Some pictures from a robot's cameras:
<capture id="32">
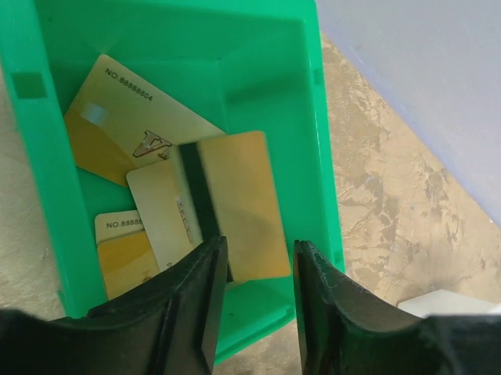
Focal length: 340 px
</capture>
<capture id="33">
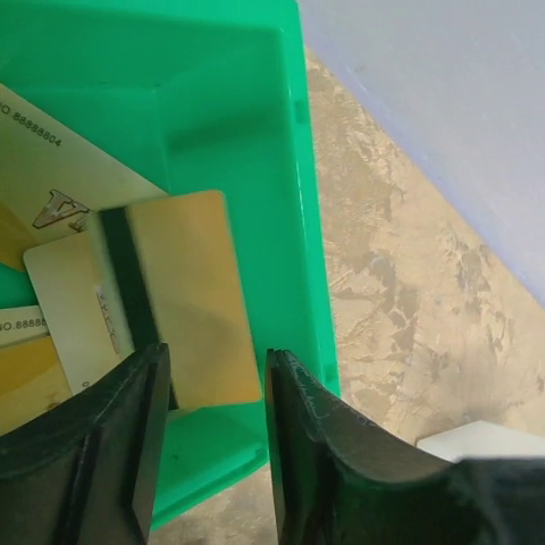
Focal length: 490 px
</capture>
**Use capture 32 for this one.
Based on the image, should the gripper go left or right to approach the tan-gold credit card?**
left

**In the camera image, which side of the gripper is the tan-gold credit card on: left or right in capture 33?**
left

